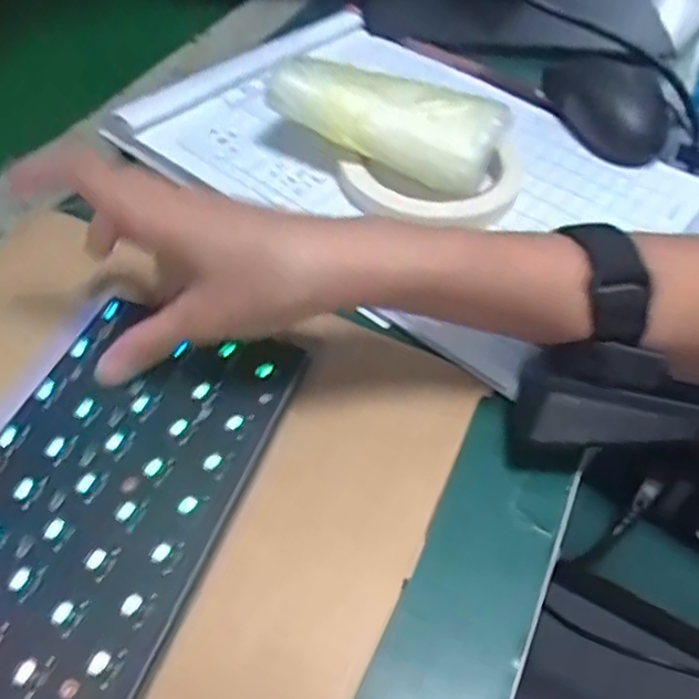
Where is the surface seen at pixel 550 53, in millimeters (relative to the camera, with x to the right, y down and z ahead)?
(148, -217, 530)

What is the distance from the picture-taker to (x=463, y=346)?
33.1 cm

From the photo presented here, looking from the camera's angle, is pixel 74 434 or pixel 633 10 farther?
pixel 633 10

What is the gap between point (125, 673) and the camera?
217 millimetres

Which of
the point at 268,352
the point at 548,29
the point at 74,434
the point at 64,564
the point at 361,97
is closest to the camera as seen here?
the point at 64,564

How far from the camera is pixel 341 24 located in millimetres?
535

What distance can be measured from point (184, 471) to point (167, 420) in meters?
0.025

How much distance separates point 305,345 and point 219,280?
0.060m

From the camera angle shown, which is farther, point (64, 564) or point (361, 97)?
point (361, 97)

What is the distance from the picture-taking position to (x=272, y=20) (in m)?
0.536

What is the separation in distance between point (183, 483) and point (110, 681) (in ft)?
0.226

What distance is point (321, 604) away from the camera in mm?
268

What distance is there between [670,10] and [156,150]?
25.05 inches

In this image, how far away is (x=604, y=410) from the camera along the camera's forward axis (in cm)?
28.0

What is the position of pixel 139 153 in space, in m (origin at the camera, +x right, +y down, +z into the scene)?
(-0.124, -0.116, 0.426)

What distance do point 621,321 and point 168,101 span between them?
1.183 feet

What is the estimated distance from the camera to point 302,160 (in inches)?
16.44

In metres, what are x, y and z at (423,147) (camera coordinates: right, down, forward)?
(0.039, -0.108, 0.385)

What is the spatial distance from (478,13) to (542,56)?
8.3 centimetres

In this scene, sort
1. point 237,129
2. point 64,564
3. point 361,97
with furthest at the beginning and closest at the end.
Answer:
point 237,129 > point 361,97 > point 64,564

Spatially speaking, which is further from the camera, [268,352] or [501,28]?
[501,28]

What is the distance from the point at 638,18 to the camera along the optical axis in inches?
25.62

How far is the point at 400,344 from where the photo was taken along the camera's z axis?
33.1 centimetres
